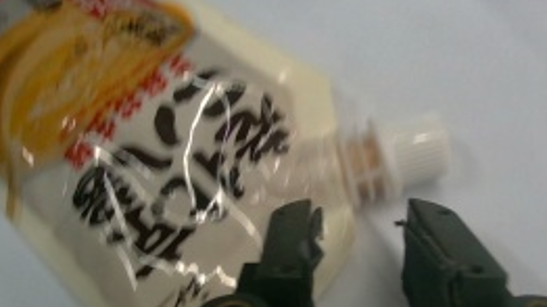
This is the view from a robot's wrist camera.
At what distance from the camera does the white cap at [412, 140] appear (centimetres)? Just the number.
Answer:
12.9
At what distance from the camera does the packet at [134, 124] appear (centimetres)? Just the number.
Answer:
12.5
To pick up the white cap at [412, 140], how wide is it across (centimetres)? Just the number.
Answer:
1.9
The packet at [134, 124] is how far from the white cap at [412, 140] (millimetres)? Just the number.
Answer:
78
